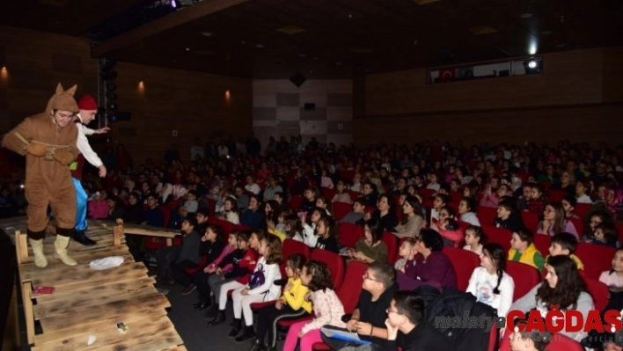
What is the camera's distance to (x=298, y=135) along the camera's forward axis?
57.6 feet

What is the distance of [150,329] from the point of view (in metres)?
3.34

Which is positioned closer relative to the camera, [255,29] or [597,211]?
[597,211]

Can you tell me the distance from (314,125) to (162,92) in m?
5.72

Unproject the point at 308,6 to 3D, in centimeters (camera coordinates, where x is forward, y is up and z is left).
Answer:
(818, 297, 5)

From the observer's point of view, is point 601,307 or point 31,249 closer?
point 601,307

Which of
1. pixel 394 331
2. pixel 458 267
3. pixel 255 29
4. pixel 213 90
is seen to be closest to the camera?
pixel 394 331

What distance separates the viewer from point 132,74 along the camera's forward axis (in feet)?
46.1

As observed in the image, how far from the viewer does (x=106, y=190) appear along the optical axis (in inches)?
392

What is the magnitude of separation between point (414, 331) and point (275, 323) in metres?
1.56

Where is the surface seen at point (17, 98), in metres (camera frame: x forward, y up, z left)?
(11.20, 1.87, 7.10)

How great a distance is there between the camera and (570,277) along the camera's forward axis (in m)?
3.14

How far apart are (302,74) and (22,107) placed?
854 cm

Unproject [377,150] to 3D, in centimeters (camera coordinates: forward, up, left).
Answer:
(1371, 73, -196)

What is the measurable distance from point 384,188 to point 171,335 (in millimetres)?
6214

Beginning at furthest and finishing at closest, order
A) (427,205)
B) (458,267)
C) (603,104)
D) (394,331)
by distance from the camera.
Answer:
(603,104) → (427,205) → (458,267) → (394,331)

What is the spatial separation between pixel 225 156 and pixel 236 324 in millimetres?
10520

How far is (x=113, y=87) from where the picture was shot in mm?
11320

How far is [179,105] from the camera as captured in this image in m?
15.5

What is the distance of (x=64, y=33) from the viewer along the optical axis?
1168 cm

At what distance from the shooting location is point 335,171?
11320 millimetres

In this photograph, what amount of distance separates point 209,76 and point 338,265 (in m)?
13.3
